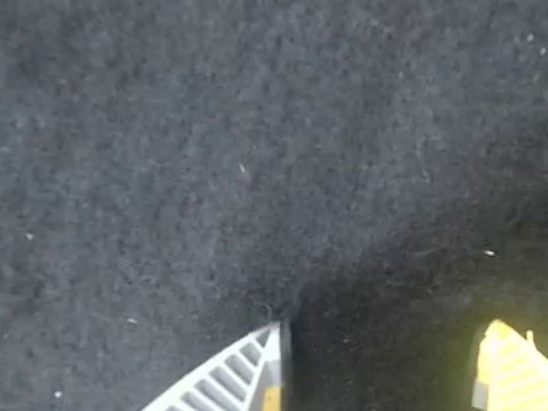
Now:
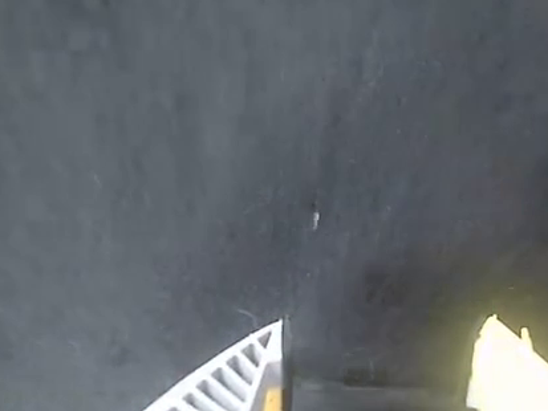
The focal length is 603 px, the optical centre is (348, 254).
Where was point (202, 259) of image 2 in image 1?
[328, 246]
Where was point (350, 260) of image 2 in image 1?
[522, 303]
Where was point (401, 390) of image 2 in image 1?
out of view
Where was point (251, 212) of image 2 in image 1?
[413, 205]
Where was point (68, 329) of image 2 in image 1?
[121, 285]
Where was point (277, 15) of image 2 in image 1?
out of view
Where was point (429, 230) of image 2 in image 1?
out of view
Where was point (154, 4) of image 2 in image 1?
out of view
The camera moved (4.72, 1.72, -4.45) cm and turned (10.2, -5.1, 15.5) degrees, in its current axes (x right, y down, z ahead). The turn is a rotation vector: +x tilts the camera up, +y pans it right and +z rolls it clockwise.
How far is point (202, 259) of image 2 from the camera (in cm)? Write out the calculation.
Match in image 1: (328, 246)
Lens distortion: small
With the camera's turn undone = (328, 246) rotated by (-10.2, 5.1, -15.5) degrees = (394, 351)
Disparity in x = 394 - 202 = 192 px
Pixels from centre = 394 - 348 = 46 px
Depth = (focal length * move right - pixels from centre * move ahead) / disparity = (603 * 4.72 - 46 * (-4.45)) / 192 = (2846.16 - (-204.7)) / 192 = 3050.86 / 192 = 15.9 cm
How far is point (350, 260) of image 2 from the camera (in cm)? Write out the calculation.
Match in image 1: (522, 303)
Lens distortion: small
With the camera's turn undone = (522, 303) rotated by (-10.2, 5.1, -15.5) degrees = (609, 356)
Disparity in x = 609 - 350 = 259 px
Pixels from centre = 609 - 348 = 261 px
Depth = (focal length * move right - pixels from centre * move ahead) / disparity = (603 * 4.72 - 261 * (-4.45)) / 259 = (2846.16 - (-1161.45)) / 259 = 4007.61 / 259 = 15.5 cm
